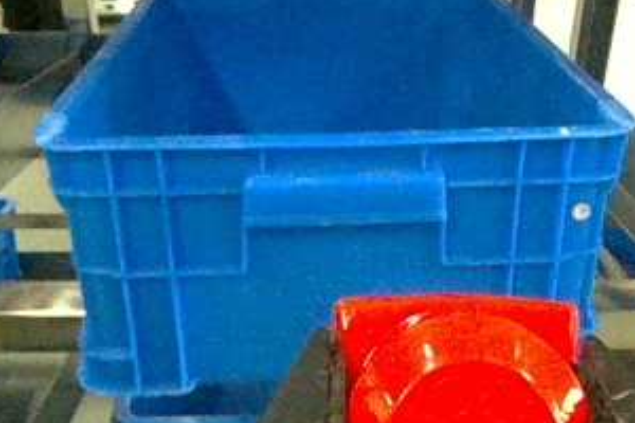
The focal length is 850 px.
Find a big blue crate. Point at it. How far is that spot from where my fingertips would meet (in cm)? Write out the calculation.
Where the fingertips would meet: pixel (444, 374), depth ~ 10.1 cm
Big blue crate: pixel (265, 159), depth ~ 44.2 cm
Ahead = object depth - fingertip depth = 44.2 - 10.1 = 34.1 cm
Right of the fingertips ~ -6.2 cm
Down from the fingertips ~ -3.5 cm
Total distance = sqrt(ahead**2 + right**2 + down**2) = sqrt(34.1**2 + (-6.2)**2 + (-3.5)**2) = 34.8 cm
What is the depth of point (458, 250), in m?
0.474
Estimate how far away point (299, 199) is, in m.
0.441
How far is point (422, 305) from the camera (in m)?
0.093
